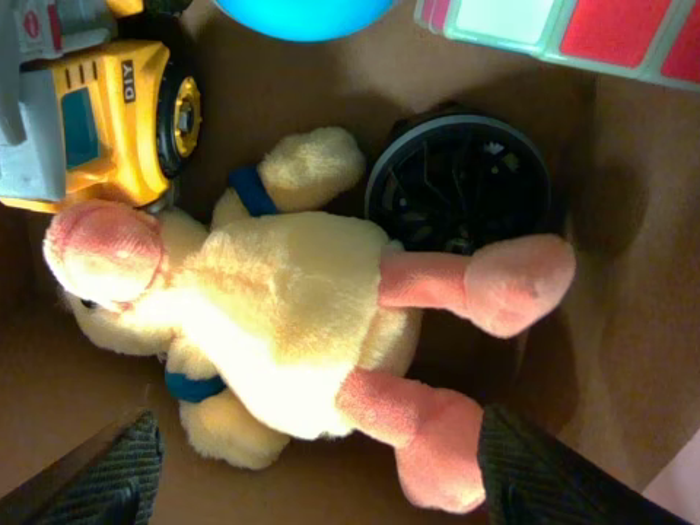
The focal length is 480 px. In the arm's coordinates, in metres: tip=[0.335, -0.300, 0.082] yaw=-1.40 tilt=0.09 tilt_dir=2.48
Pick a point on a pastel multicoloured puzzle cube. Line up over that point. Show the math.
Pastel multicoloured puzzle cube: at (690, 44)
Spot straight below the gripper: (326, 356)
Error right in the picture: about 0.061 m
Error up in the picture: about 0.071 m
Picture right, in the arm's axes = (cos(yaw), sin(yaw)) = (cos(-1.40), sin(-1.40)) = (0.170, -0.985)
Picture up, in the arm's axes = (-sin(yaw), cos(yaw)) = (0.985, 0.170)
Move = error right * picture right + error up * picture up = 0.061 * (0.170, -0.985) + 0.071 * (0.985, 0.170) = (0.080, -0.048) m
New position = tip + move = (0.335, -0.300) + (0.080, -0.048) = (0.415, -0.348) m
Length of the move = sqrt(0.080^2 + (-0.048)^2) = 0.093 m
Lined up already (within 0.02 m)? 0.093 >= 0.02, so no
